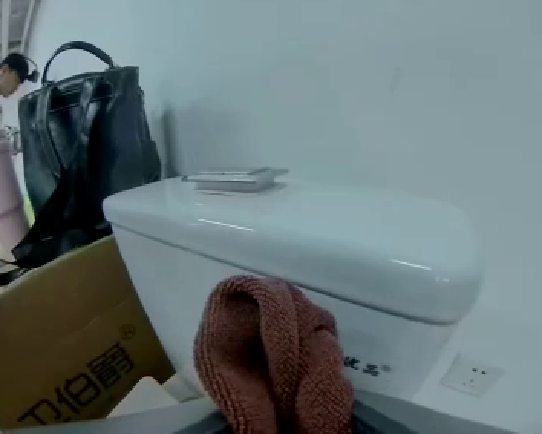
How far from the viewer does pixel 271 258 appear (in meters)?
0.10

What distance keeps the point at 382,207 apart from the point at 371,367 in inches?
3.47

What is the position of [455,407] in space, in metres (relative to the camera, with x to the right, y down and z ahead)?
(0.322, 0.322, 0.239)

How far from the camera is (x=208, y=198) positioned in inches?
6.77

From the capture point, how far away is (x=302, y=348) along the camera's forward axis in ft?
0.24

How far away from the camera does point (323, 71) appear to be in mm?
271

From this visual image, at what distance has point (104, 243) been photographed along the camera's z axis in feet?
1.15

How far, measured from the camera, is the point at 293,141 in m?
0.32

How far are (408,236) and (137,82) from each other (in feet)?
1.66

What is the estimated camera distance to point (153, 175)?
447 millimetres

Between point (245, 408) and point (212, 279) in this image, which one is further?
point (212, 279)

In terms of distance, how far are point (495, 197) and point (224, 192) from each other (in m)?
0.27

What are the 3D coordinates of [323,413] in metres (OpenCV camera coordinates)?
(0.016, 0.063, 0.057)

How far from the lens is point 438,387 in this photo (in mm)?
255

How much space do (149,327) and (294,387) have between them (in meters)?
0.48

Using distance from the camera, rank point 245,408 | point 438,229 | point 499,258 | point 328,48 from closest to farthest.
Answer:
point 245,408
point 438,229
point 499,258
point 328,48

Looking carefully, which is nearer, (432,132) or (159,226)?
(159,226)

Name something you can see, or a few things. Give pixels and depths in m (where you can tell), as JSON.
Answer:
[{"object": "rust-brown cloth", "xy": [279, 378], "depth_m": 0.066}, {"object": "cardboard box", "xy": [43, 347]}]
